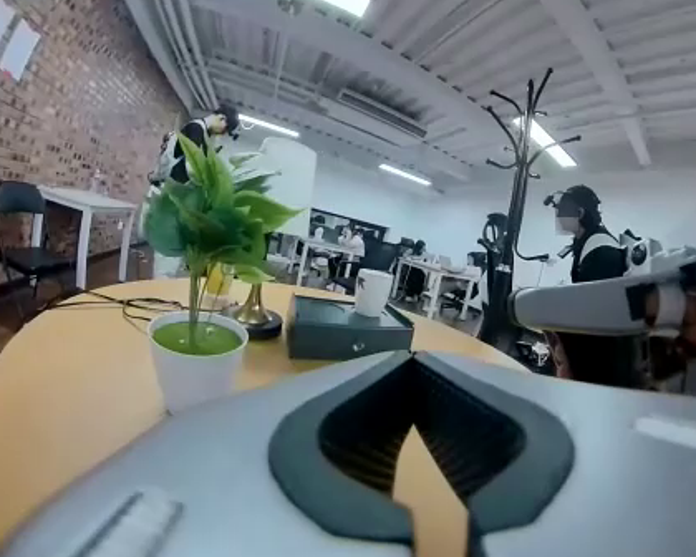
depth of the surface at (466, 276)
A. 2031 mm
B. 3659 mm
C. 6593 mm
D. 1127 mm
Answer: B
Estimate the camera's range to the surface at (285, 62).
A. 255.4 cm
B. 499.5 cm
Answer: A
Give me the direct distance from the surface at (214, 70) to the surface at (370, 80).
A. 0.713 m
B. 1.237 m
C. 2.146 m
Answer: C
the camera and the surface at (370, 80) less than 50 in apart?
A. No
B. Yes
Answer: A
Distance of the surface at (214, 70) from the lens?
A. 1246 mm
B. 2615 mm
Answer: B
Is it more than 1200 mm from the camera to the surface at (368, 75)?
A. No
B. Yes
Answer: B
